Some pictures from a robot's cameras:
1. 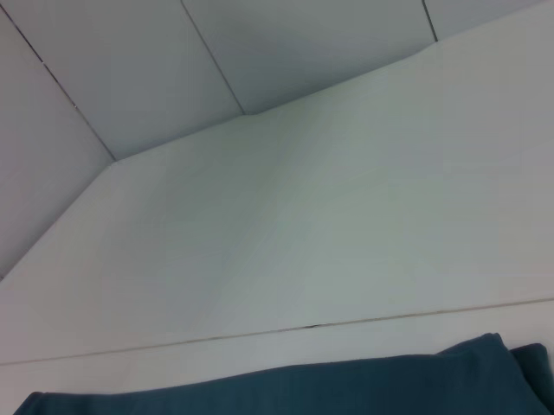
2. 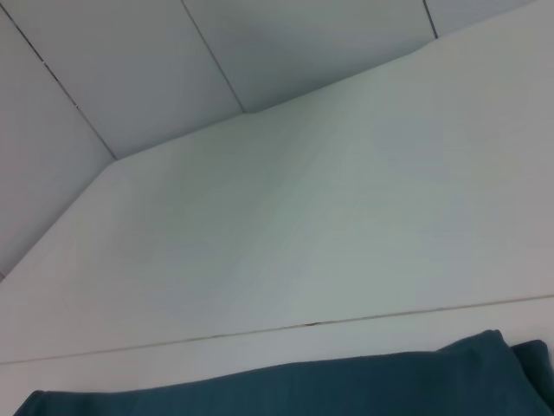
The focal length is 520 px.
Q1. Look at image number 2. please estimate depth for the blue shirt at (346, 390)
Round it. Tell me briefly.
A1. Close to 35 cm.

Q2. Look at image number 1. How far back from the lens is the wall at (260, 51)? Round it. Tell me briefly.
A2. About 94 cm.

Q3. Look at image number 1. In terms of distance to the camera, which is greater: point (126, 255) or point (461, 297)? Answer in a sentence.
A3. It would be point (126, 255).

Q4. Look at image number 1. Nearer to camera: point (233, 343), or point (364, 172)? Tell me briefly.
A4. Point (233, 343), it seems.

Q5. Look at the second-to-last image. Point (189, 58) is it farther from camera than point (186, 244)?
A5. yes

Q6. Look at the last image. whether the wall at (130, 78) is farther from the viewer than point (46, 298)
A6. yes

